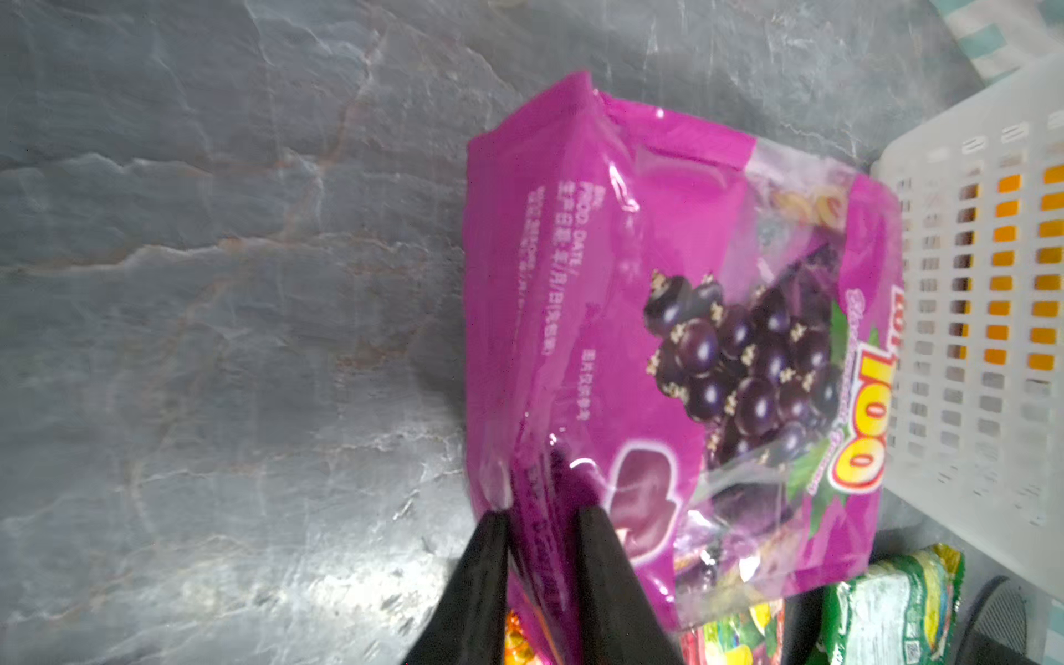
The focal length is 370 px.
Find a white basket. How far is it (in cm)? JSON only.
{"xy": [973, 172], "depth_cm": 18.0}
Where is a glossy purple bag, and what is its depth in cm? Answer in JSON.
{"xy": [685, 298], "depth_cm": 9.8}
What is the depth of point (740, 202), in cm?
10.4
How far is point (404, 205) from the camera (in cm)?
12.0
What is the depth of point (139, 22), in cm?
9.2
